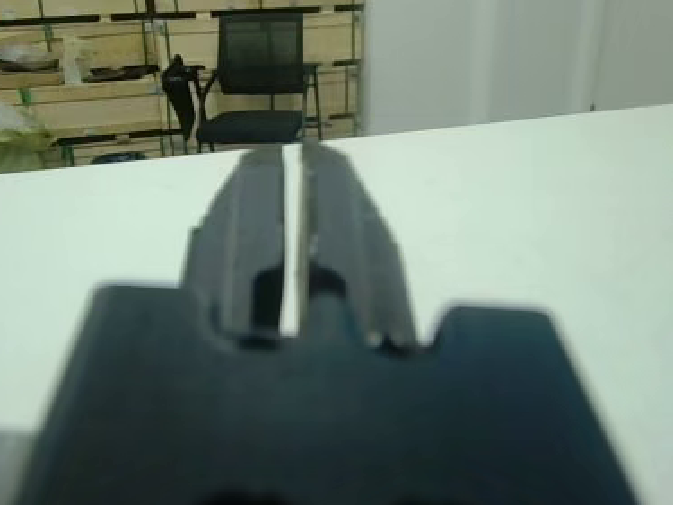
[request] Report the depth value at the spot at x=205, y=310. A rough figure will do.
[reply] Estimated at 6 cm.
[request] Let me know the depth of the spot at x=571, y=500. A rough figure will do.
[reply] The spot at x=571, y=500 sits about 5 cm away.
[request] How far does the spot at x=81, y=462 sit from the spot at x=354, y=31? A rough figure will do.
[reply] Roughly 290 cm.
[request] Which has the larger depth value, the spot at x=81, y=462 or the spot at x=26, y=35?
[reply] That would be the spot at x=26, y=35.
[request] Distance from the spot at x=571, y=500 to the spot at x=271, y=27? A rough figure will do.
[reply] Approximately 262 cm.
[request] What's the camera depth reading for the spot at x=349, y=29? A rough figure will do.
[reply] About 268 cm from the camera.
